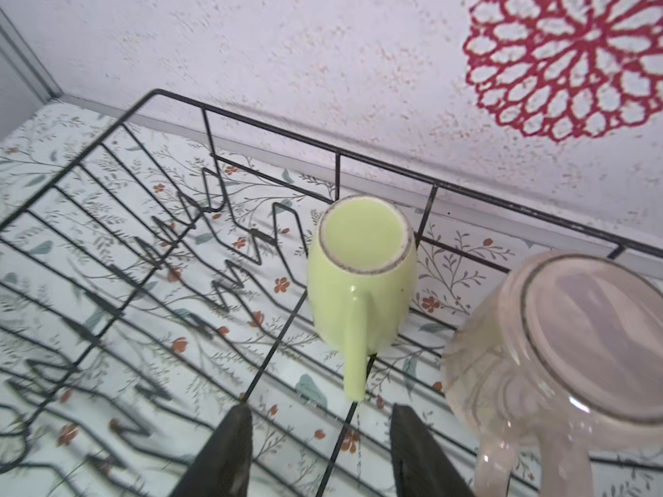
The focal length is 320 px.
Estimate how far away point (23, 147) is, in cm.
47.1
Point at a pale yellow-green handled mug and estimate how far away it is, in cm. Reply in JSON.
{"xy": [364, 248], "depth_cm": 18.8}
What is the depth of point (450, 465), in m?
0.069
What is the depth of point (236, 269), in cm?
33.7
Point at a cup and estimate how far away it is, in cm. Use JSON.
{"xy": [576, 369], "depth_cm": 13.6}
